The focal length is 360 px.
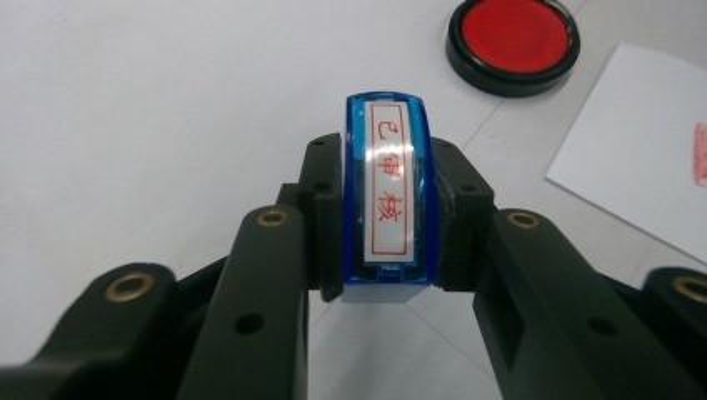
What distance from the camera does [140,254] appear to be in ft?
0.543

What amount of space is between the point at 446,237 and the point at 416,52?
0.149 m

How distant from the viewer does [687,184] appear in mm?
169

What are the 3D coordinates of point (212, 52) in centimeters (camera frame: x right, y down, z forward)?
(-8.3, -8.7, 21.1)

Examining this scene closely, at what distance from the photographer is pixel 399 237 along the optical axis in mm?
95

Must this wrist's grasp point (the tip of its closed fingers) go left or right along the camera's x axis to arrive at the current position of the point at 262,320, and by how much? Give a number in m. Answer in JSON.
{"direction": "left", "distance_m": 0.018}

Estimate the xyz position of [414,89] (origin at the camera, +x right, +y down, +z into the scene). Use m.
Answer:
(0.033, -0.060, 0.196)

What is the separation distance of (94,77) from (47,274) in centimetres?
11.4

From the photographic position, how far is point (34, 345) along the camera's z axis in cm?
15.1

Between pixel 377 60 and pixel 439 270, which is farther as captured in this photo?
pixel 377 60

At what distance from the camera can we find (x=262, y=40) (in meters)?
0.213

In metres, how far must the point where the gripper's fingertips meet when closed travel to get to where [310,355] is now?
0.081

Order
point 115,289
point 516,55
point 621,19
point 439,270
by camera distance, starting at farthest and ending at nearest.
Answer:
1. point 621,19
2. point 516,55
3. point 439,270
4. point 115,289

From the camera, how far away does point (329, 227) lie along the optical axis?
0.089 m

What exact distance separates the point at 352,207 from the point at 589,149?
145mm

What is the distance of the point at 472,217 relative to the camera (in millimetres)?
87

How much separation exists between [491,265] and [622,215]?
0.407 feet

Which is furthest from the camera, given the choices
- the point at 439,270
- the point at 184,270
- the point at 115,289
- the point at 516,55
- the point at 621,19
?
the point at 621,19

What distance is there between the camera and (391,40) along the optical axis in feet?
0.688

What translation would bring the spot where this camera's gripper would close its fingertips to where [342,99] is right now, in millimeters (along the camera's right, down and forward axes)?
(-11, -50, 87)

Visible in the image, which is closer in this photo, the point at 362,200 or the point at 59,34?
the point at 362,200

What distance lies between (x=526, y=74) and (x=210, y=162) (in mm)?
166

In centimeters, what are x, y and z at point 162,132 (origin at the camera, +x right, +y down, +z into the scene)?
(-10.1, -3.6, 19.1)

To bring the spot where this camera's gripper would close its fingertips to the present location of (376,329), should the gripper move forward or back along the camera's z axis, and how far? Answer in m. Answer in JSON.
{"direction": "forward", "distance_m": 0.042}

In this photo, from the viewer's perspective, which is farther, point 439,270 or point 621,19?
point 621,19

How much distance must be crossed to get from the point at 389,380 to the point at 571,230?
0.104 meters

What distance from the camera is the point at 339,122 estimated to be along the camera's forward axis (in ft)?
0.622
